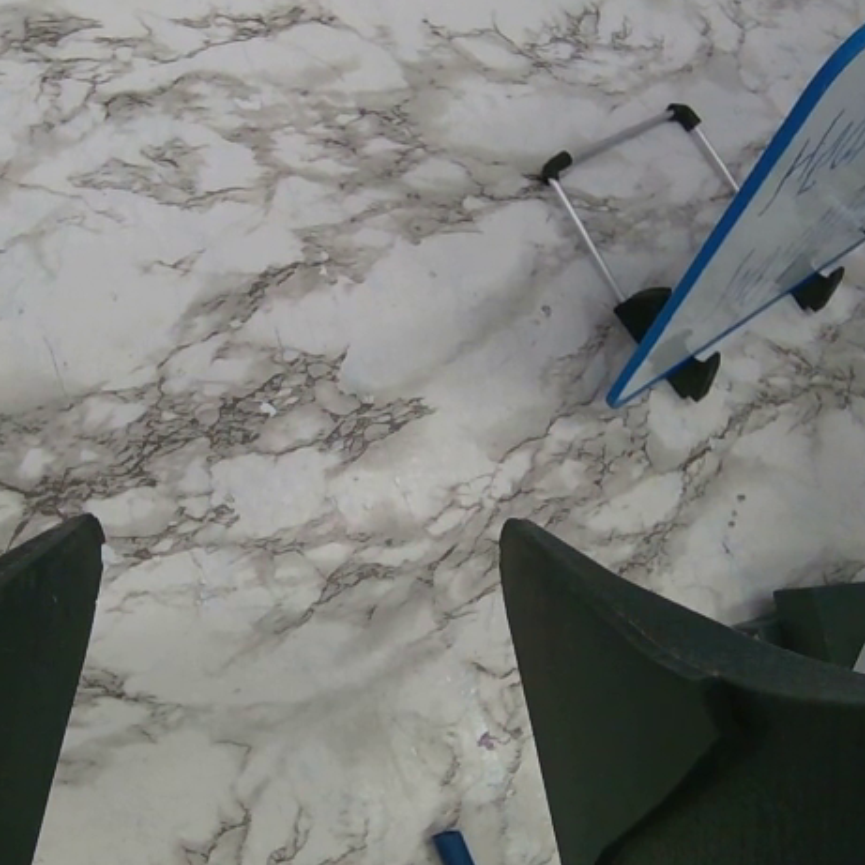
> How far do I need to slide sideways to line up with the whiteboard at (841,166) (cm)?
Right by 24.2 centimeters.
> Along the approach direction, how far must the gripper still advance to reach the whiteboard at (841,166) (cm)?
23.1 centimeters.
